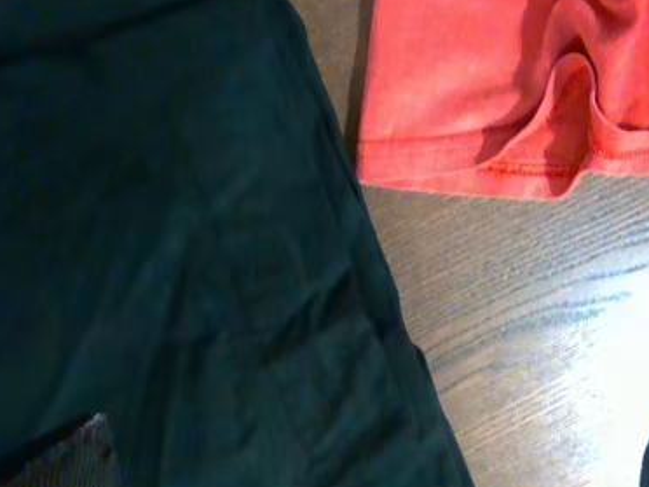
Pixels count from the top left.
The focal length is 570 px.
Measured from the camera, the surface at x=196, y=201 is 22.8 cm away.
The estimated depth of the surface at x=218, y=86 from the camera is 22.2 cm.
The straight-line distance between the surface at x=196, y=201 and the surface at x=574, y=9 is 16.1 cm.
Looking through the camera, the surface at x=574, y=9 is about 20.0 cm away.
